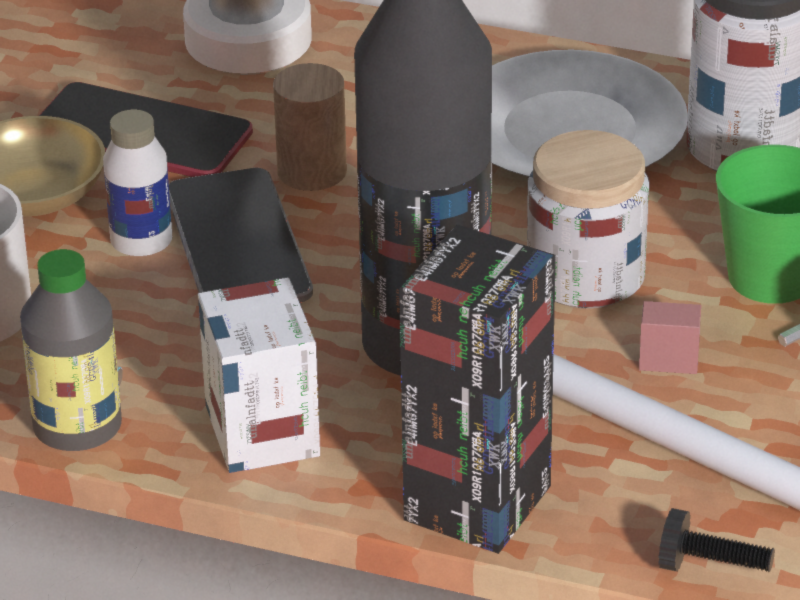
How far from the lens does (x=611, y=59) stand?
2.313 meters

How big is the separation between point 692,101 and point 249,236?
1.114 feet

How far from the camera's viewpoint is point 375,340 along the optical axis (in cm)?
203.4

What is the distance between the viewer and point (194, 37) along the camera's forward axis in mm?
2330

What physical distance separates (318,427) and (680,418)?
0.234 m

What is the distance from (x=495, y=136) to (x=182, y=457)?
0.412 meters

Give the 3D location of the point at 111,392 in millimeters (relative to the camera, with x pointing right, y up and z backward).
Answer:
(-188, -60, -1970)

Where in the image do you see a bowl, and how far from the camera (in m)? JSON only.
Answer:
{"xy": [48, 162], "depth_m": 2.232}

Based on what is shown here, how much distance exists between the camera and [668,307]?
2.026 metres

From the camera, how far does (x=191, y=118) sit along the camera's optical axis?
2.271 meters

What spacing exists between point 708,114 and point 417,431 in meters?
0.442

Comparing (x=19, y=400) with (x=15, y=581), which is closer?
(x=19, y=400)

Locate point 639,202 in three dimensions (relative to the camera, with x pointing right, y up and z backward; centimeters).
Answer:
(16.2, 6.6, -205.2)

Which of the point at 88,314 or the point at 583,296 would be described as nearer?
the point at 88,314

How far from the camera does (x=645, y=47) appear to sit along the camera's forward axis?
2497mm

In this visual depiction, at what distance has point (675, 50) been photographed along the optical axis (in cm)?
248.9

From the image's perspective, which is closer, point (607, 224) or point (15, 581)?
point (607, 224)

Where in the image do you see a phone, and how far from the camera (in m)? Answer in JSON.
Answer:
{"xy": [236, 231], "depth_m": 2.156}

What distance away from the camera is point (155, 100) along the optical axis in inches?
90.18
